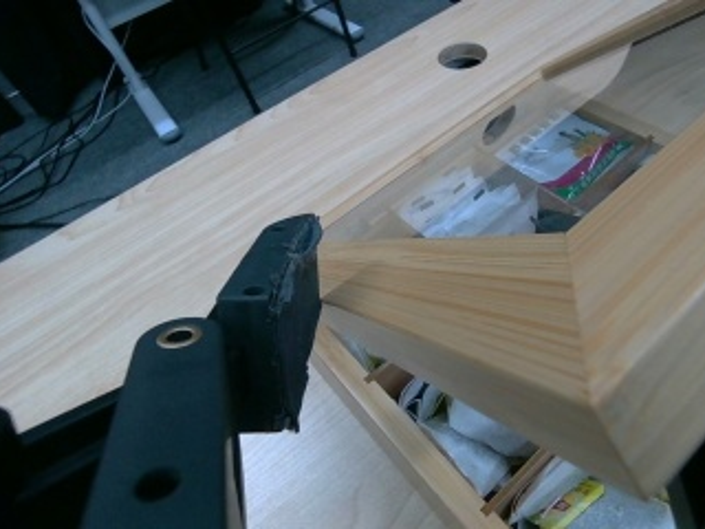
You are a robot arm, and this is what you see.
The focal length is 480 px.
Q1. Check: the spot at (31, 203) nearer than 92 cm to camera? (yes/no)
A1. No.

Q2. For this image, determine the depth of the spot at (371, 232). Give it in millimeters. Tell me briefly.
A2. The spot at (371, 232) appears at a camera distance of 261 mm.

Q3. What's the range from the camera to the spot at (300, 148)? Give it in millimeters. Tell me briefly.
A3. The spot at (300, 148) is at a depth of 430 mm.

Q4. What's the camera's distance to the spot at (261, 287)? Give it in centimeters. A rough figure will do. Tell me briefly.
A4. Looking through the camera, the spot at (261, 287) is about 9 cm away.

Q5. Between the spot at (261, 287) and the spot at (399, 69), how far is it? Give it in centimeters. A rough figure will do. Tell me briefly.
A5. The spot at (261, 287) lies at a distance from the spot at (399, 69) of about 44 cm.

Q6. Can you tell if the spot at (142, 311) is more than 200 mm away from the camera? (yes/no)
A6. Yes.

